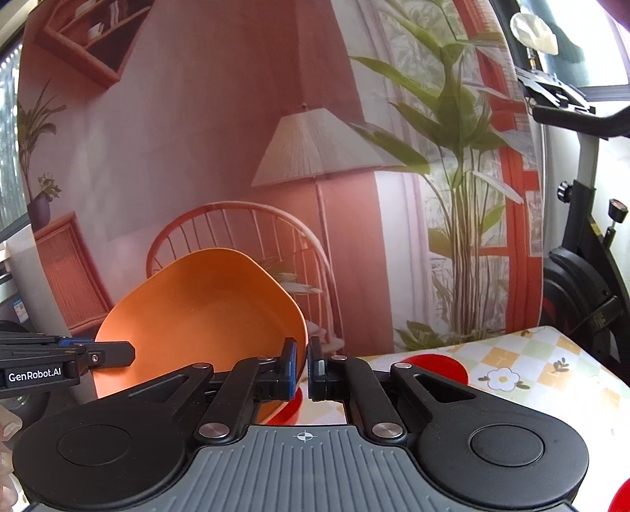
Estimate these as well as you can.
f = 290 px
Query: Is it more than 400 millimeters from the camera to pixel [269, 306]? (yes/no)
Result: no
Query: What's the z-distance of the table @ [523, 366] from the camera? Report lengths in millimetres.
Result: 365 millimeters
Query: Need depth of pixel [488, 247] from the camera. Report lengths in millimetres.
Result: 537 millimeters
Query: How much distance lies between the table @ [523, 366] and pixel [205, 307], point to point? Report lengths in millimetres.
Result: 481 millimeters
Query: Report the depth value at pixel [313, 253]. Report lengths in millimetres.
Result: 581 millimeters
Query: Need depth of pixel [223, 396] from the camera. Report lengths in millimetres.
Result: 71 millimeters
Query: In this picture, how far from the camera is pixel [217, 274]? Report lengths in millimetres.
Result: 205 millimeters
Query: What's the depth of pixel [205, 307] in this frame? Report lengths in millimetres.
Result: 207 millimeters
